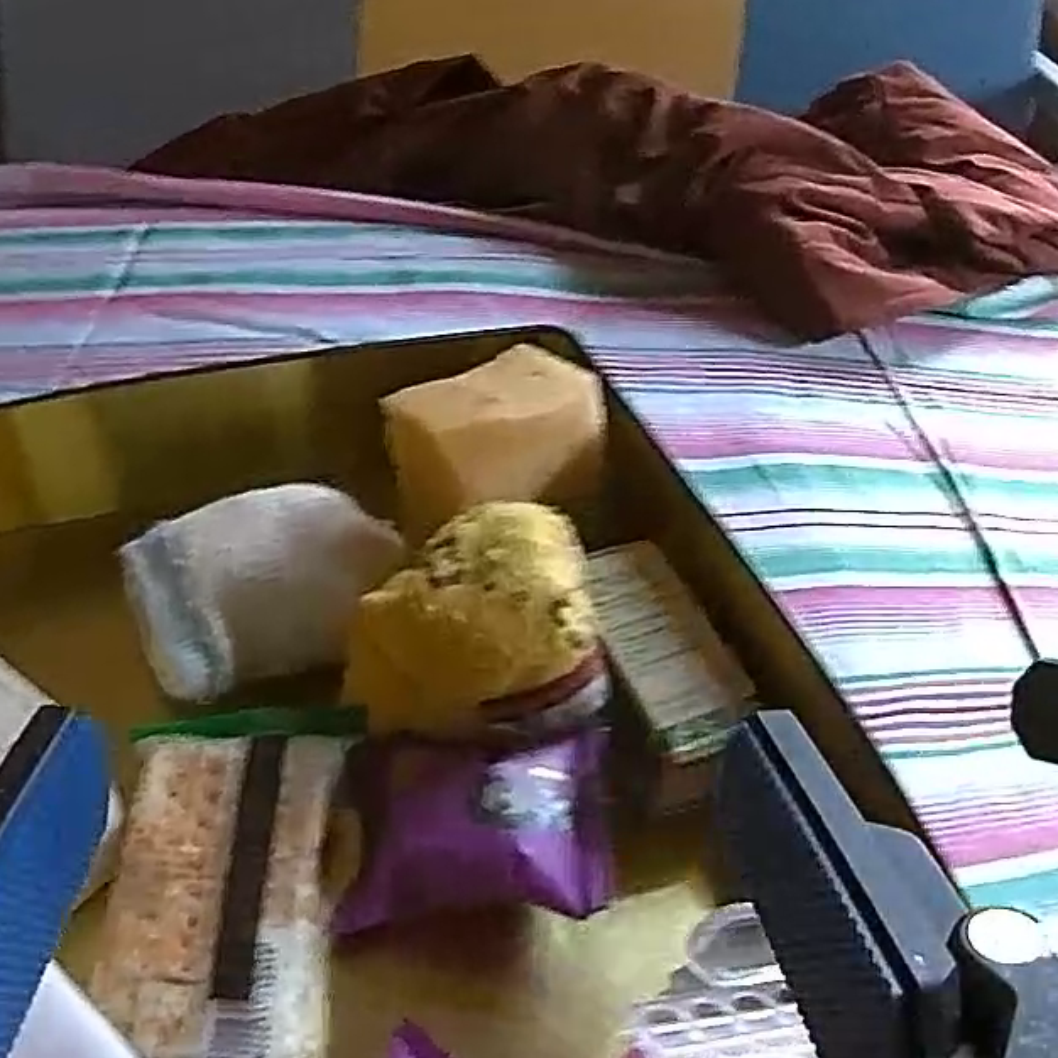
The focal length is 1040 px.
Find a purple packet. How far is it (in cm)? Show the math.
Position in the image: (477, 827)
Endpoints: (371, 838), (608, 822)
Apparent size = √((608 − 371)² + (838 − 822)²) = 238 px
Physical size ≈ 5.5 cm
Depth = focal length × physical size ÷ apparent size = 1040 × 5.5 ÷ 238 = 24.0 cm
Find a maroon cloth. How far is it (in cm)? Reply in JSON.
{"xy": [889, 201], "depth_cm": 48.2}
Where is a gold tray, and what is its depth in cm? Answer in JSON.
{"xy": [36, 490], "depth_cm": 32.8}
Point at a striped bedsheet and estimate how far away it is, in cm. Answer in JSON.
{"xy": [965, 514], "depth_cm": 36.3}
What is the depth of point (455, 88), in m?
0.652
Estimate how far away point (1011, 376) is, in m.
0.446
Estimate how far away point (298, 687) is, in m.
0.287
